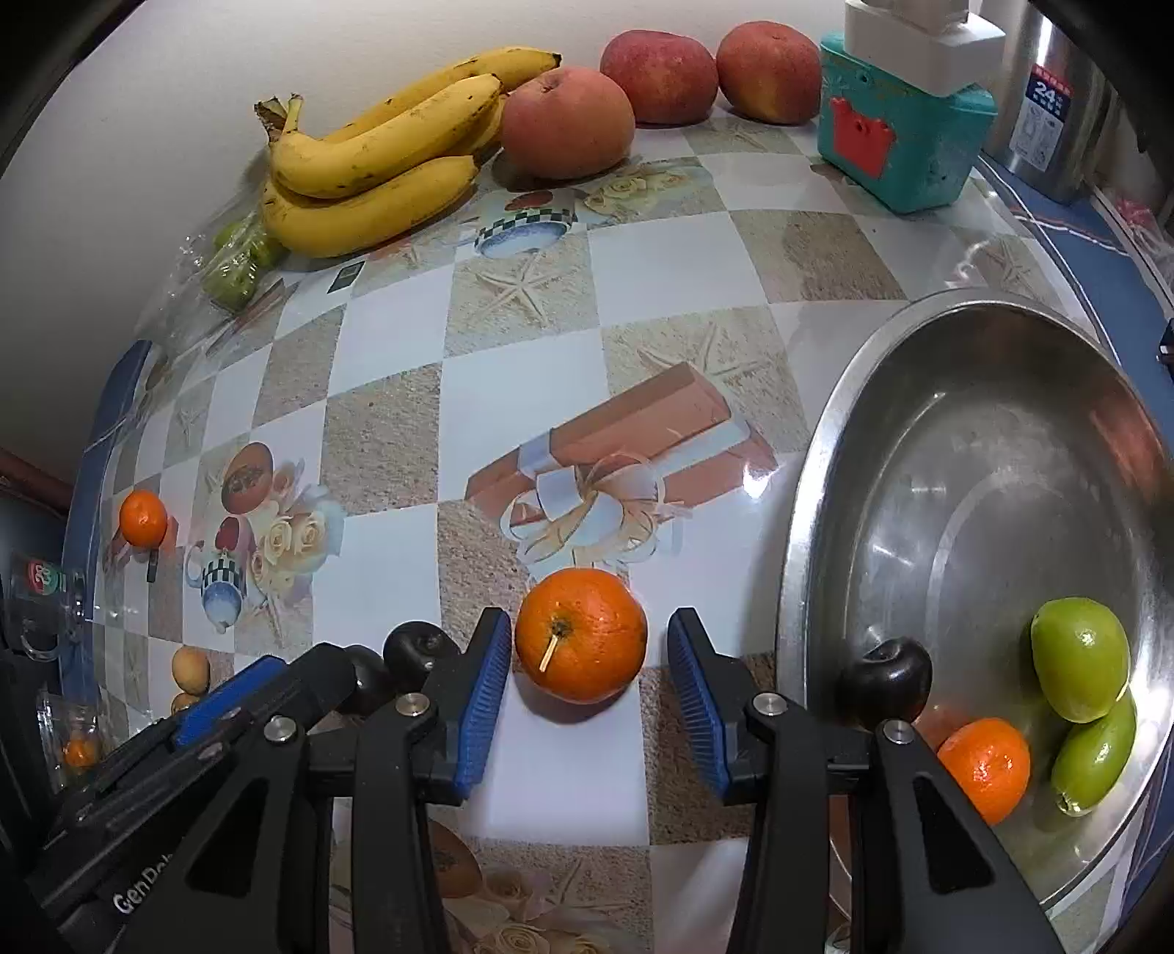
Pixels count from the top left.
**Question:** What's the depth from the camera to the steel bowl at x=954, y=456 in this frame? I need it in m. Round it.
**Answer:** The depth is 0.12 metres.

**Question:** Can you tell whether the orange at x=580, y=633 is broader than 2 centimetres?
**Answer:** yes

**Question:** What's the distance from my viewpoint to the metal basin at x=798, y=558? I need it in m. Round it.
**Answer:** I'd say 0.10 metres.

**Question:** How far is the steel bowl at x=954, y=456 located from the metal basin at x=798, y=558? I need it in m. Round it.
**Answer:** Approximately 0.09 metres.

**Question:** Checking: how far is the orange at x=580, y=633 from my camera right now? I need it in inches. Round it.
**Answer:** Around 4 inches.

